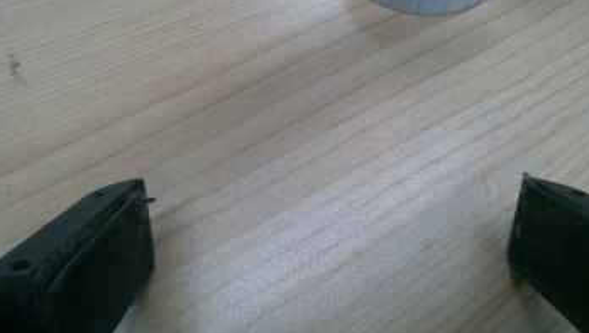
Comparing the point at (378, 186) with the point at (115, 306), the nearer to the camera is the point at (115, 306).
The point at (93, 220) and the point at (115, 306) are 1.9 cm apart.
The actual distance between the point at (554, 122) and the point at (378, 186) is close to 6.1 cm.
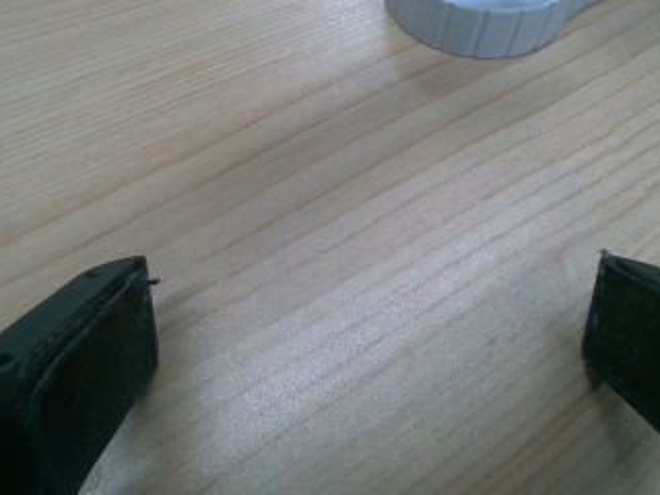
Comparing the point at (324, 128) with the point at (213, 463), the nearer to the camera is the point at (213, 463).
The point at (609, 471) and the point at (582, 306) are 3.3 cm apart.
The actual distance between the point at (603, 450) and the point at (324, 128) is close to 9.8 cm.
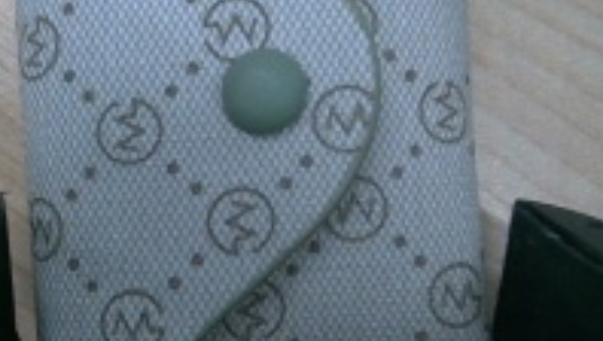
The point at (190, 92) and the point at (25, 92) are 2.3 cm apart.
The actual distance between the point at (117, 25) and the point at (424, 232) is close to 4.7 cm.
